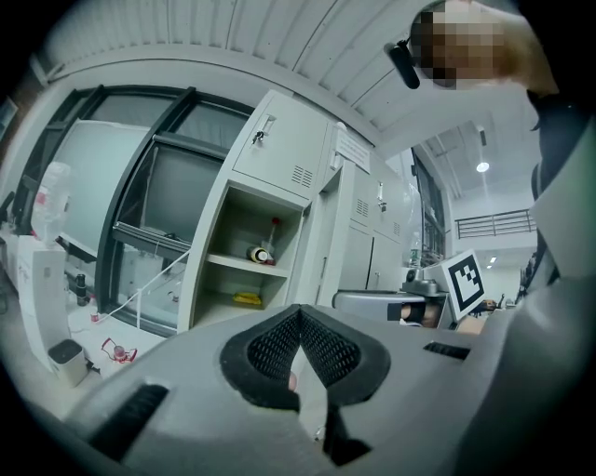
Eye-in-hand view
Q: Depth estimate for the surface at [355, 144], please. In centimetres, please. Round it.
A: around 59 cm
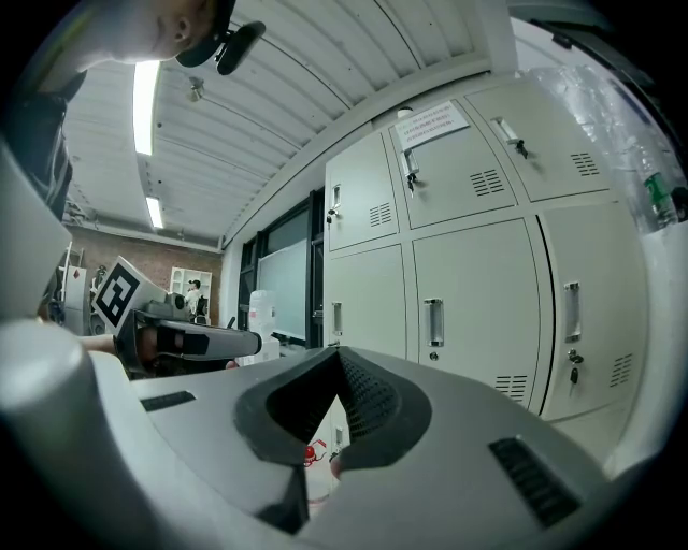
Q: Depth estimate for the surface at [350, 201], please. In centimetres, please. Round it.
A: around 54 cm
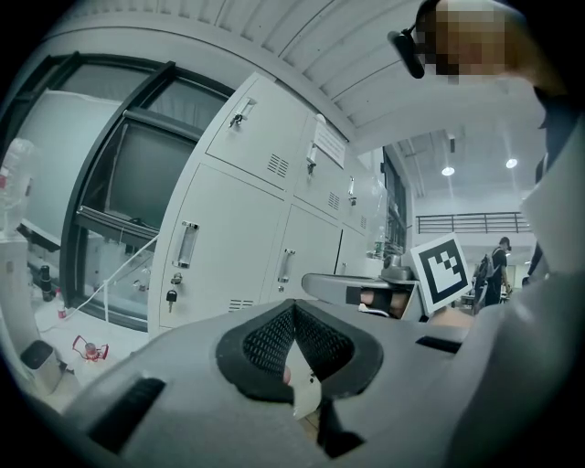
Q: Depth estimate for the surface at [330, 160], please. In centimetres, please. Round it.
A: around 58 cm
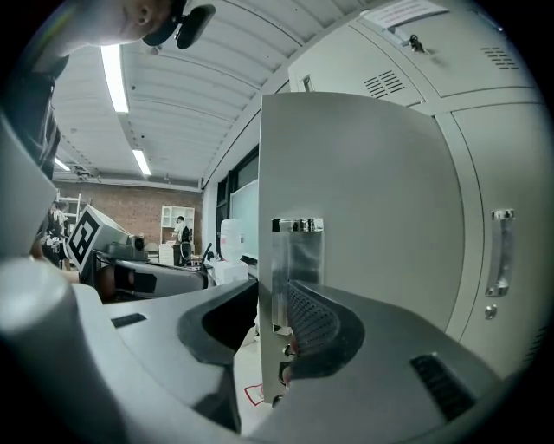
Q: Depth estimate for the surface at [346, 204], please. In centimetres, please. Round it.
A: around 11 cm
